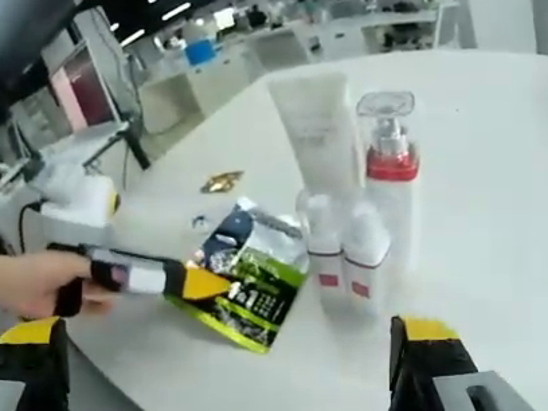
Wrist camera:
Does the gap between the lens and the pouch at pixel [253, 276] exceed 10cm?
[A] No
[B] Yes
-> B
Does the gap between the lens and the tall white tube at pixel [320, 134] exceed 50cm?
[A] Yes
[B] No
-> B
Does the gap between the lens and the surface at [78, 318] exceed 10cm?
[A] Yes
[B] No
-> A
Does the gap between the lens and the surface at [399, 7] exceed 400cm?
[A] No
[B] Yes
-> A
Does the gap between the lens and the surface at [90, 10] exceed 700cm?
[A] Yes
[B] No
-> B
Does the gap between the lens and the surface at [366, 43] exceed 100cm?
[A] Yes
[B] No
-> A
